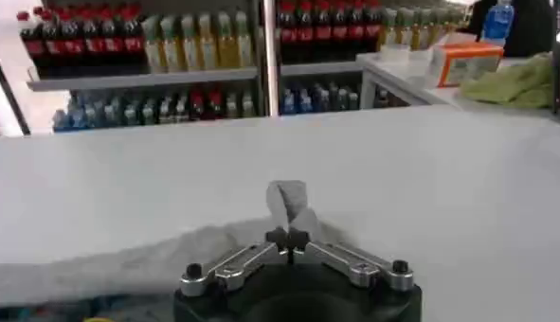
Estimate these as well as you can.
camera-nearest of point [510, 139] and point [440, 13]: Point [510, 139].
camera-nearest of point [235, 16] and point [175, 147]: Point [175, 147].
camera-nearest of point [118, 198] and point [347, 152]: Point [118, 198].
